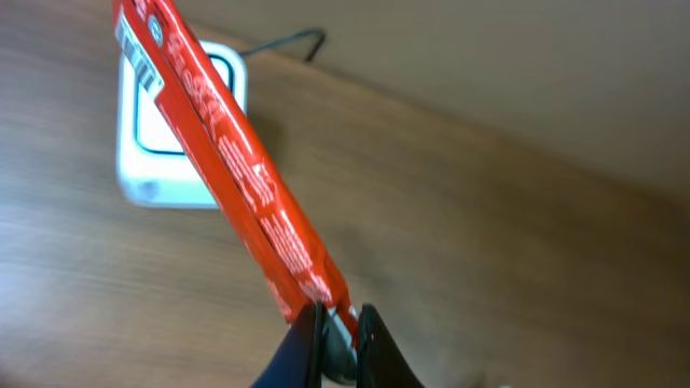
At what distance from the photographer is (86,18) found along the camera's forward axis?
0.340 meters

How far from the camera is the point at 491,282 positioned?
403 millimetres

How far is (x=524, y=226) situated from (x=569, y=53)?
0.212 m

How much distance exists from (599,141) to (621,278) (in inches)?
7.60

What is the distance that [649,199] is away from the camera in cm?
54.9

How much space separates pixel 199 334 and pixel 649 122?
52.9cm

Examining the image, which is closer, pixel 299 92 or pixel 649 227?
pixel 299 92

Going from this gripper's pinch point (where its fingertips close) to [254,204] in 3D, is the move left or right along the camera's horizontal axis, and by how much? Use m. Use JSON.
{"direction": "left", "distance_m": 0.024}

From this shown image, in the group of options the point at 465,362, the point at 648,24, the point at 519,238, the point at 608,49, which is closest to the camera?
the point at 648,24

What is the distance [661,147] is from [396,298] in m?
0.398

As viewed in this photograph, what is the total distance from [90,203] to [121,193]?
0.96 inches

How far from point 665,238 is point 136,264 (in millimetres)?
713

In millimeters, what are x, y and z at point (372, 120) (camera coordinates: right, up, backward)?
(37, 86, -416)

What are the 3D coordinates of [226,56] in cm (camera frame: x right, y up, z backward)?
(-9.2, 10.9, -28.0)

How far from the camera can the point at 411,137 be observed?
0.428 meters

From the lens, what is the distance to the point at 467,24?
32.0cm

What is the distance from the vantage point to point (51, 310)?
263 mm

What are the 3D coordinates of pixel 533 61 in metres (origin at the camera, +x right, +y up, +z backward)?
(0.192, 0.131, -0.347)

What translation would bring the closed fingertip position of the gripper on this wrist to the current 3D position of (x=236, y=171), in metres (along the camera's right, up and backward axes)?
(-0.029, 0.041, -0.003)

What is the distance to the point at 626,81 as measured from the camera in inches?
13.75

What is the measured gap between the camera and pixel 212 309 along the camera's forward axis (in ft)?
0.984

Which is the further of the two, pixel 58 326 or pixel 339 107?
pixel 339 107

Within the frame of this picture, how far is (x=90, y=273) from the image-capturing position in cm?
27.9

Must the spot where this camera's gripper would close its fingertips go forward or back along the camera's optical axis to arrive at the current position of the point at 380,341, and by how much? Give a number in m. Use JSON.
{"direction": "back", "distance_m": 0.024}

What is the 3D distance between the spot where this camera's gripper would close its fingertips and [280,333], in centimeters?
24.2

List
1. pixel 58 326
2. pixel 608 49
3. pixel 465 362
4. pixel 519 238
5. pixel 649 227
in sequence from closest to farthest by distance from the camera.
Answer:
pixel 58 326 → pixel 608 49 → pixel 465 362 → pixel 519 238 → pixel 649 227

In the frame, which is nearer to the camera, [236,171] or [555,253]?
[236,171]
